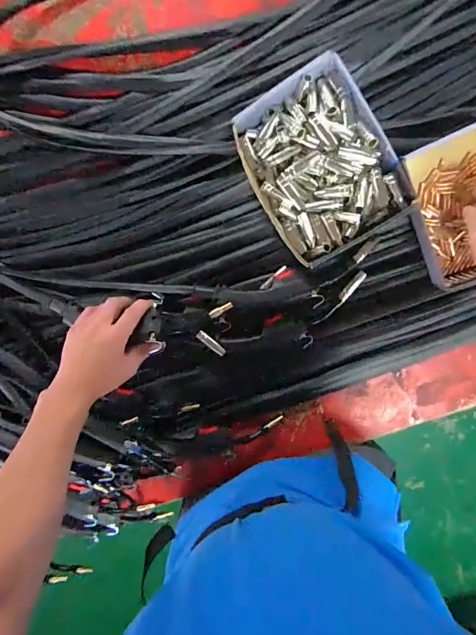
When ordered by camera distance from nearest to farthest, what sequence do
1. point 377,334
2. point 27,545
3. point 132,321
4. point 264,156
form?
point 27,545, point 132,321, point 264,156, point 377,334

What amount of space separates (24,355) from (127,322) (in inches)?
11.68

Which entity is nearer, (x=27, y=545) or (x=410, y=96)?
(x=27, y=545)

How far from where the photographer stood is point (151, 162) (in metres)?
0.699

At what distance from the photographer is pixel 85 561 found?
0.834 meters

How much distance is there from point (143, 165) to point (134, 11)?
25.5 cm

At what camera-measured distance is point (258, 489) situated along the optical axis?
604 mm

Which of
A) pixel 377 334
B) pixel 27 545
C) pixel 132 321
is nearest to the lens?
pixel 27 545

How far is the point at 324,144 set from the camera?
55.7 centimetres

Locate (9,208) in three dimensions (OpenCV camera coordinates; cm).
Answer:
(-42.9, -20.4, 73.6)

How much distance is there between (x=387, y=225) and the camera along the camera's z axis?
1.963 feet

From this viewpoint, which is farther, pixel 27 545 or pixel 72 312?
pixel 72 312

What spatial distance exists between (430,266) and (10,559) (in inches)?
25.36

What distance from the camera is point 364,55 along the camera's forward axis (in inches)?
24.21

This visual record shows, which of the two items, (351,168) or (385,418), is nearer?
(351,168)

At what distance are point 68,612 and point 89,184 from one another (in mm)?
844

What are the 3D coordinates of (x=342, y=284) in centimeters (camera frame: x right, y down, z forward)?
(16.2, -5.1, 60.8)

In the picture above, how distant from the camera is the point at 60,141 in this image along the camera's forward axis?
706 mm

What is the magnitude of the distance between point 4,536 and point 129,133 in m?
0.628

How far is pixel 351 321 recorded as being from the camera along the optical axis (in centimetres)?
65.2

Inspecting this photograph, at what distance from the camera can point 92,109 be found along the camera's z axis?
702mm

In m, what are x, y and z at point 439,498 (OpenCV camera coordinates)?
(0.707, 0.635, 1.373)

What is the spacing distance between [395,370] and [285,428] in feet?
0.724
